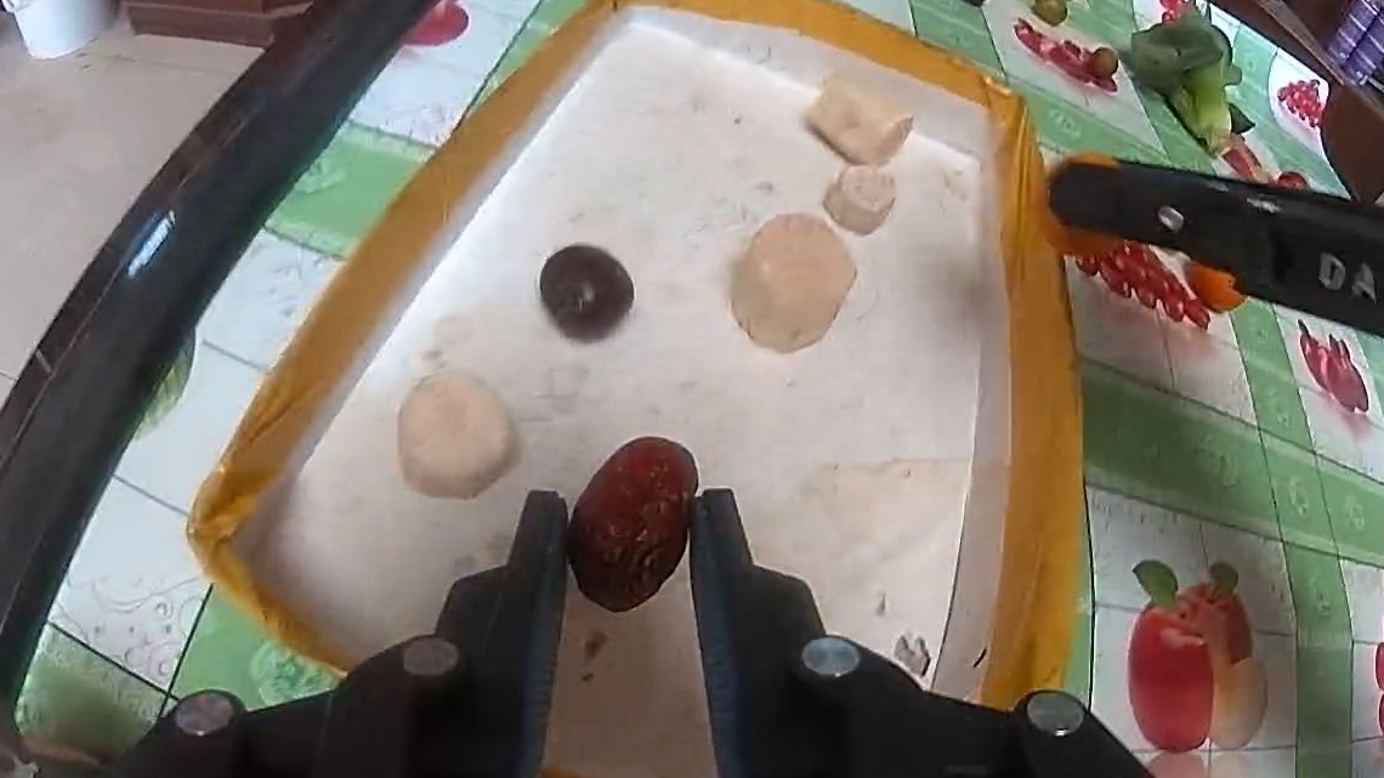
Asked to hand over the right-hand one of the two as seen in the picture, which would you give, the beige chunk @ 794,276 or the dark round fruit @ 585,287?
the beige chunk
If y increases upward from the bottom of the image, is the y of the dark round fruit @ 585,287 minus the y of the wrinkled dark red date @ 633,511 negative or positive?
positive
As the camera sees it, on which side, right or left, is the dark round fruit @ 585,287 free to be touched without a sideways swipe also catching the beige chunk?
left
